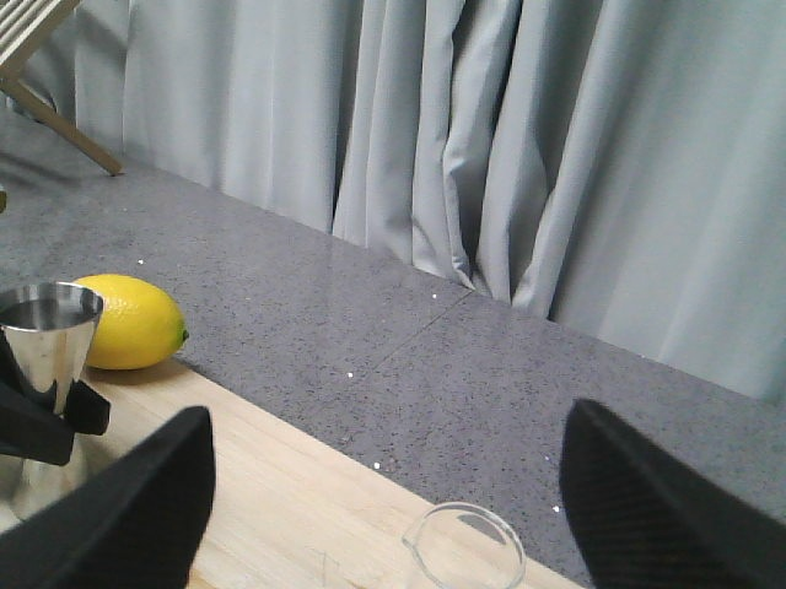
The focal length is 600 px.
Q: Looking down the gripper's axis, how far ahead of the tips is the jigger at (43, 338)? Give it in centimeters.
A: Around 14.3 cm.
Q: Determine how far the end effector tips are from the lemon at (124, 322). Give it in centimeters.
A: Around 31.8 cm.
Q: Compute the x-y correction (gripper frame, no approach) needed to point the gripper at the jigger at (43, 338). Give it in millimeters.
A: 153 mm left, then 45 mm down.
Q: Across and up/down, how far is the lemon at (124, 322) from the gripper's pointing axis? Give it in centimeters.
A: 17.0 cm left, then 8.8 cm down.
